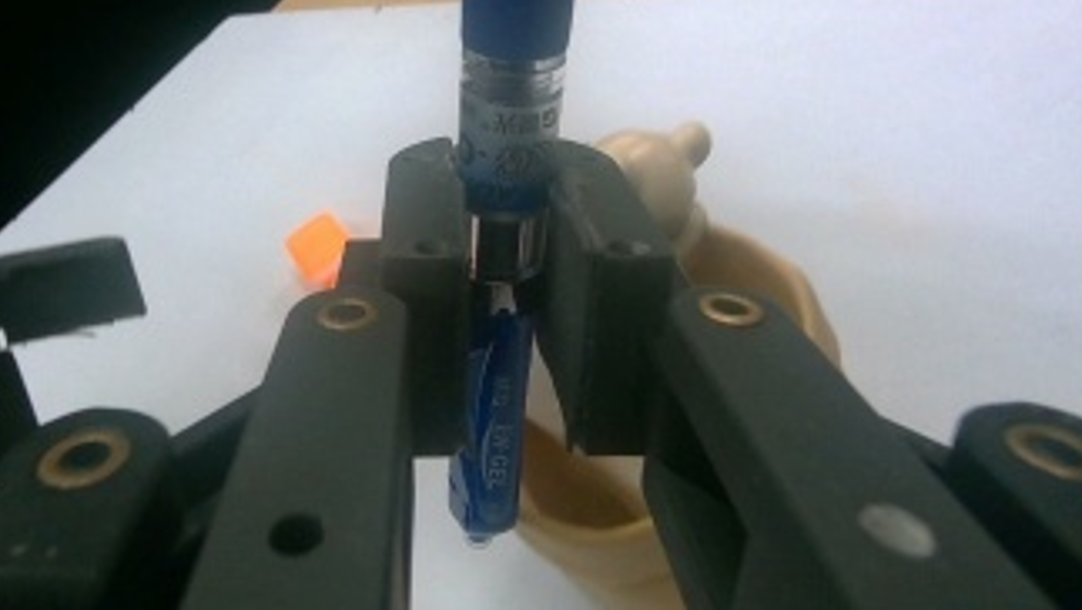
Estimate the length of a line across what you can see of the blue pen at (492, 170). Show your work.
Real size ≈ 1.0 cm
Edges: (460, 168), (550, 175)
Size in the image = sqrt((550 - 460)^2 + (175 - 168)^2) = 90 px
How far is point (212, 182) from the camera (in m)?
0.446
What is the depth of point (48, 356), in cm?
38.7
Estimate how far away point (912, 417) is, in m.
0.186
